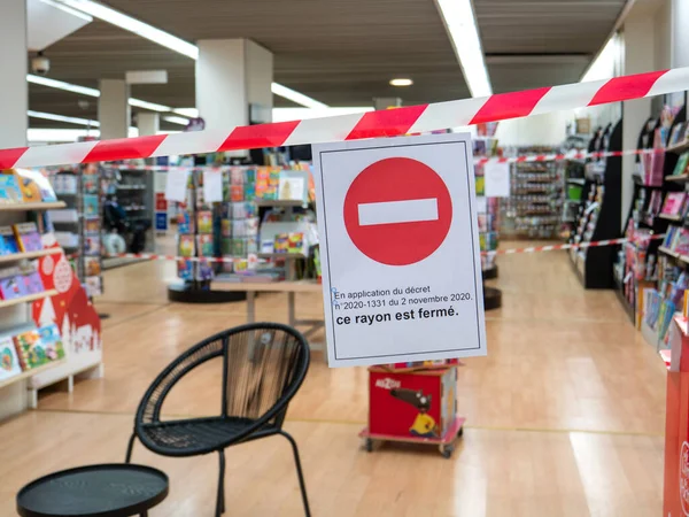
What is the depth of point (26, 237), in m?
5.438
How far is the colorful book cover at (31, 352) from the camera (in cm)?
530.1
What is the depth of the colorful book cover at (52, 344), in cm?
553.1
